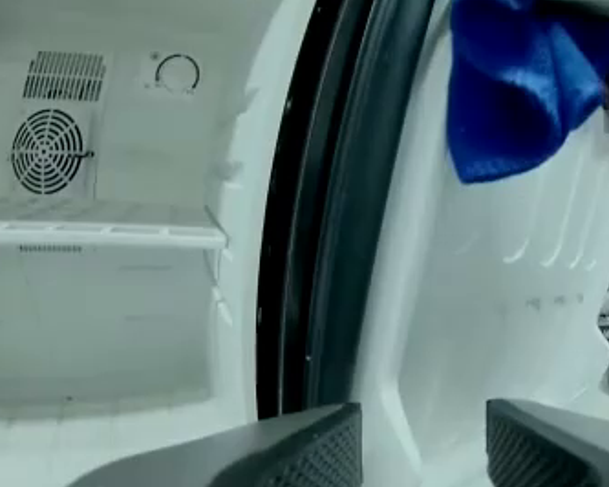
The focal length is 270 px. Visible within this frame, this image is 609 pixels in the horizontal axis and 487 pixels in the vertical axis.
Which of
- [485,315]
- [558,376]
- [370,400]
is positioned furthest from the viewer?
[558,376]

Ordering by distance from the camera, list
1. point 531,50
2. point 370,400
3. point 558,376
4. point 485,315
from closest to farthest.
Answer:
point 531,50, point 370,400, point 485,315, point 558,376

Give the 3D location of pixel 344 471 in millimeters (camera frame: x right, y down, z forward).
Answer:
(9, 91, 92)

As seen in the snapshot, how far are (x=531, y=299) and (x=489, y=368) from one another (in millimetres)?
73

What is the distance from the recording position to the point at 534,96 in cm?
7.0

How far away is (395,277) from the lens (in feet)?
0.389

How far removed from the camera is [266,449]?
72 mm

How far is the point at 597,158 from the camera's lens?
162 millimetres

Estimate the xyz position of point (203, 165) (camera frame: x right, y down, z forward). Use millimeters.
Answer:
(-113, -84, 320)

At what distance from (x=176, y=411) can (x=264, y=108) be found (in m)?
0.315

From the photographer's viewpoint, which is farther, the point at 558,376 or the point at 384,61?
the point at 558,376

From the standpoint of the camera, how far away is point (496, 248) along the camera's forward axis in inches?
5.96

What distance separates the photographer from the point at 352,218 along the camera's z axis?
0.110 meters

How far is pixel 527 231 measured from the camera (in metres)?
0.157

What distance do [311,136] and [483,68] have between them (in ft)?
0.234

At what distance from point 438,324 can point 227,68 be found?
0.332m

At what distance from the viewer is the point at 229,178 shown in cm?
17.9

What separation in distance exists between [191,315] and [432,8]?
376mm

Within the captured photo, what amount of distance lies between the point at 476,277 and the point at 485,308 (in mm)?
32

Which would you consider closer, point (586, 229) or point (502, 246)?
point (502, 246)

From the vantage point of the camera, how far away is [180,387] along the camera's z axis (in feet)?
1.079

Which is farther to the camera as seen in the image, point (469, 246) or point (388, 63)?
point (469, 246)

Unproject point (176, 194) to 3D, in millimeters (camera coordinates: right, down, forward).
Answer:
(-142, -53, 319)
